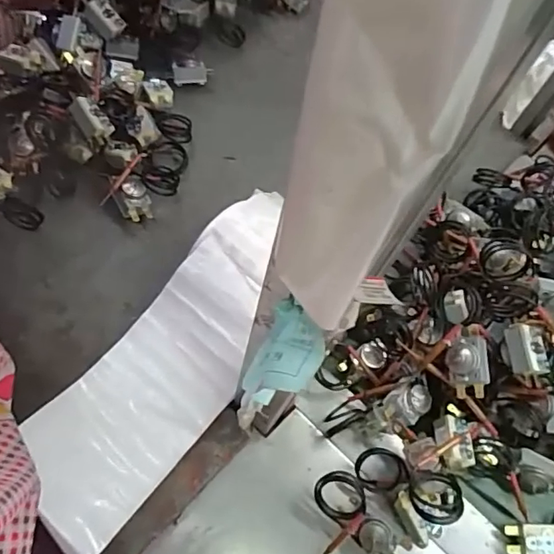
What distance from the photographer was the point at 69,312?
1.588 feet

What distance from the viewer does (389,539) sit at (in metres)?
0.42

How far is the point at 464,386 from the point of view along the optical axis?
0.44 metres

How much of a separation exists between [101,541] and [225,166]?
380 millimetres

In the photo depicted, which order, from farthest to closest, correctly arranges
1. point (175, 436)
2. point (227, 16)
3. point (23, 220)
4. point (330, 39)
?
1. point (227, 16)
2. point (23, 220)
3. point (175, 436)
4. point (330, 39)

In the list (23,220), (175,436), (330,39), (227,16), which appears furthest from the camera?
(227,16)

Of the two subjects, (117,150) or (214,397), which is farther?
(117,150)

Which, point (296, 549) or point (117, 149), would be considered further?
point (117, 149)

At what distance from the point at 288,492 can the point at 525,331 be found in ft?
0.79

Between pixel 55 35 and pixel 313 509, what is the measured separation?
518 millimetres

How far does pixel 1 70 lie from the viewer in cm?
52.7

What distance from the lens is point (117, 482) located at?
1.342 ft

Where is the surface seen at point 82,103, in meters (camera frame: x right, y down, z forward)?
(-0.185, -0.165, 0.501)

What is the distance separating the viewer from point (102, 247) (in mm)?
515

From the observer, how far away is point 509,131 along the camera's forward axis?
0.65 meters

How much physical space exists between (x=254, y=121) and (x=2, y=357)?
0.38 m

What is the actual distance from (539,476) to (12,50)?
0.62 metres

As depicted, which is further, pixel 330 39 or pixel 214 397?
pixel 214 397

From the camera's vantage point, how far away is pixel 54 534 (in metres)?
0.37

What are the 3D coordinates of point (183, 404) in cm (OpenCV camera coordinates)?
(-8.0, 10.8, 44.7)

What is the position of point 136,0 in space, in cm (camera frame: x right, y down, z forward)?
(-16.0, -31.4, 60.1)

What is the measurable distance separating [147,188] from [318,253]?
423 millimetres

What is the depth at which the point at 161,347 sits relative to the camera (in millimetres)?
460
